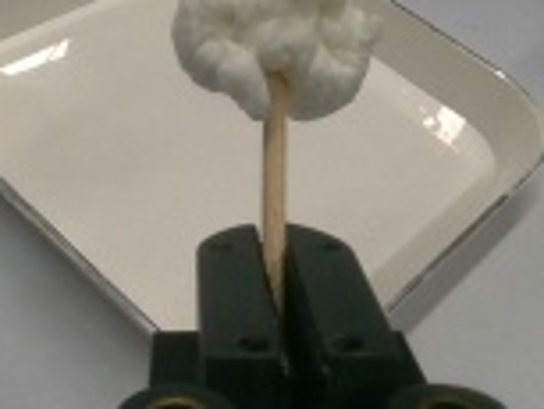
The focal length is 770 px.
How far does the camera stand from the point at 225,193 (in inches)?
8.35

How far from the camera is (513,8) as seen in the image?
32.2 centimetres

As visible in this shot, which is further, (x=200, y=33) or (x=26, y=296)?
(x=26, y=296)

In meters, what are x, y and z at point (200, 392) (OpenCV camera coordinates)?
(-0.007, 0.018, 0.072)

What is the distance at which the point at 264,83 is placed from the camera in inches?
4.17

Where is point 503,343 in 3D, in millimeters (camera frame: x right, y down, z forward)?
(59, 36, 204)

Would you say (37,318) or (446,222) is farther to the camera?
(446,222)

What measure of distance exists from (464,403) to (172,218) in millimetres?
137

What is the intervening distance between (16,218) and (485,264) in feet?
0.422

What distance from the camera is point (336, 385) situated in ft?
0.249

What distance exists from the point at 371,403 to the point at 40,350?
11.1 cm

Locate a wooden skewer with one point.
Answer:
(275, 168)

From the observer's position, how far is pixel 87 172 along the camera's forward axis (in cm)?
20.5

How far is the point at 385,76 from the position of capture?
0.263 meters

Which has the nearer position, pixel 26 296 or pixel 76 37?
pixel 26 296

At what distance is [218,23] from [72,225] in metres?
0.102

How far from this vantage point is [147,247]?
0.633 feet

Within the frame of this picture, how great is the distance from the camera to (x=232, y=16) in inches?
4.09
